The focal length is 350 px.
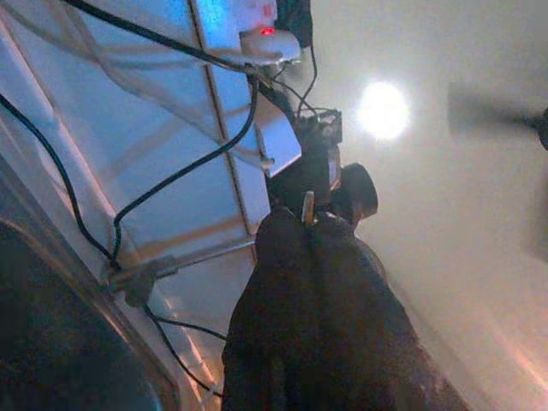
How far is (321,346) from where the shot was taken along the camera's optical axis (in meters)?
0.060

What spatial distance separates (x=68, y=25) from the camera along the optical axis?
0.298 metres

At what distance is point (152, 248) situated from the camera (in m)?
0.488

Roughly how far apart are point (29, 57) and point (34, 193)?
0.119 m

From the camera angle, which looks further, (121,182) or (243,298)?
(121,182)

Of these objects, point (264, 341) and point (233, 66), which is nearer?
point (264, 341)

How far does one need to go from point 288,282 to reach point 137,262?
470mm

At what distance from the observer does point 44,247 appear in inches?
12.85

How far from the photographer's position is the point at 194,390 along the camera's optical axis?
62.9 cm

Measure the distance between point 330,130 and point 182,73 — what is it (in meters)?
0.312

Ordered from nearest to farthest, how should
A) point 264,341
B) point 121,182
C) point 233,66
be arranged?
point 264,341
point 233,66
point 121,182

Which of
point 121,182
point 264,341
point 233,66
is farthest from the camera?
point 121,182

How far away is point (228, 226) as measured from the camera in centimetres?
50.0

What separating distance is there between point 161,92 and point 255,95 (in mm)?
95

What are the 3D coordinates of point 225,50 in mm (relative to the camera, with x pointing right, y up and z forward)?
(-50, 148, 332)

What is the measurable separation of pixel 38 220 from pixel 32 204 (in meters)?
0.016

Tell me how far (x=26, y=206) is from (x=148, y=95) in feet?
0.496

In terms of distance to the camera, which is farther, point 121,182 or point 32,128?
point 121,182

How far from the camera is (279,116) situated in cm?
39.0

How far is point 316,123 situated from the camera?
603 mm

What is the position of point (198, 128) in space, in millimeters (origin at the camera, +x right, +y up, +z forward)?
(-89, 86, 389)

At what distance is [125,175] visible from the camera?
0.408m

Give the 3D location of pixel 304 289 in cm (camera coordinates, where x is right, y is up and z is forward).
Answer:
(0.5, -1.6, 6.7)
